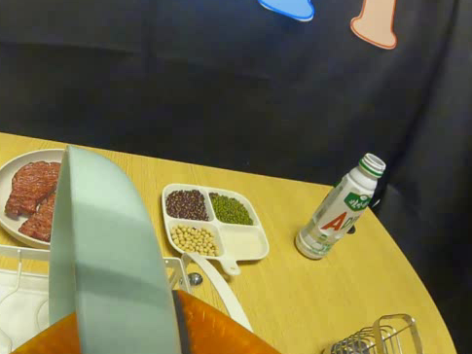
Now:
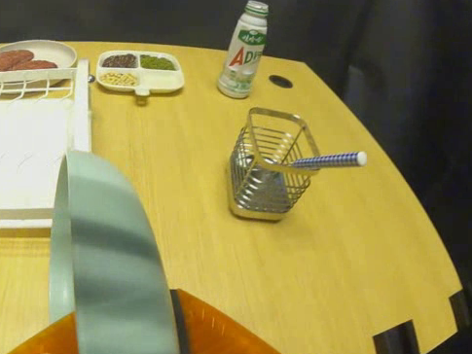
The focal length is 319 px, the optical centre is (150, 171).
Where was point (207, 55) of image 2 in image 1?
[271, 190]
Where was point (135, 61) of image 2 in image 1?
[205, 205]
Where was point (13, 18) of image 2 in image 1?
[36, 96]
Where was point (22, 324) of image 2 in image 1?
out of view
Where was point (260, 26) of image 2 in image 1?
[373, 189]
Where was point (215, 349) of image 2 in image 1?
on the gripper
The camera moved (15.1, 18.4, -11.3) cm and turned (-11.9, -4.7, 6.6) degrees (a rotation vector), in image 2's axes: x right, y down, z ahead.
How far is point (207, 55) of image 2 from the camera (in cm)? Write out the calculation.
Match in image 1: (271, 190)
Lens distortion: too large to triangulate
Depth ~ 71.2 cm
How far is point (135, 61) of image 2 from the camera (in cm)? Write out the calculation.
Match in image 1: (205, 205)
Lens distortion: too large to triangulate
Depth ~ 59.1 cm
